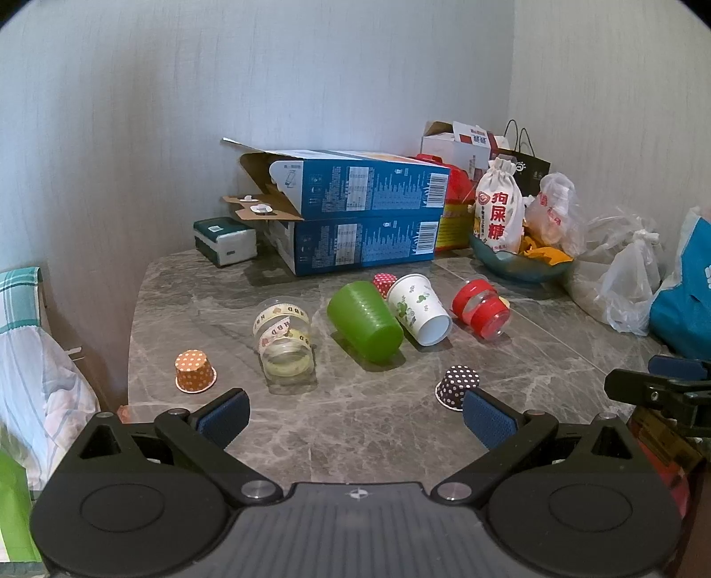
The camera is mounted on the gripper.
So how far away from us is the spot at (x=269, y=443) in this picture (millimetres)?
277 millimetres

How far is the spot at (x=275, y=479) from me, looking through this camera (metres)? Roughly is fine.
0.25 metres

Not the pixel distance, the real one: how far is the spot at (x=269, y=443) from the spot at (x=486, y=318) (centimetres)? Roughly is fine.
31 centimetres

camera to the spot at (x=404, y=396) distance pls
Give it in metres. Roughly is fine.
0.34 metres

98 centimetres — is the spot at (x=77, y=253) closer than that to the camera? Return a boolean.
true

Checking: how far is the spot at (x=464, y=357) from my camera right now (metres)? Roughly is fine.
0.41 metres

